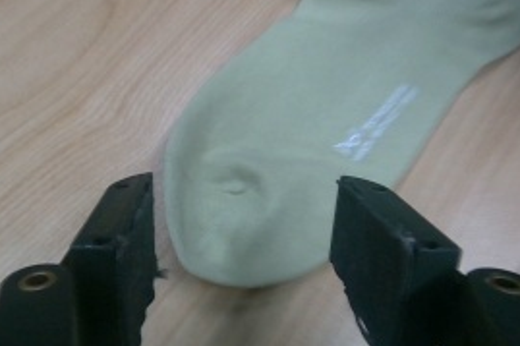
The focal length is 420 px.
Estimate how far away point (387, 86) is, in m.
0.169
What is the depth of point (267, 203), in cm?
15.0
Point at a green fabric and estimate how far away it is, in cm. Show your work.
Pixel: (321, 107)
Opposite edges: (256, 41), (400, 172)
Size in the image = √((400 - 256)² + (172 - 41)²) = 195 px
Physical size ≈ 8.0 cm
Depth = focal length × physical size / size in the image = 420 × 8.0 / 195 = 17.2 cm
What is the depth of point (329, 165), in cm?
15.5
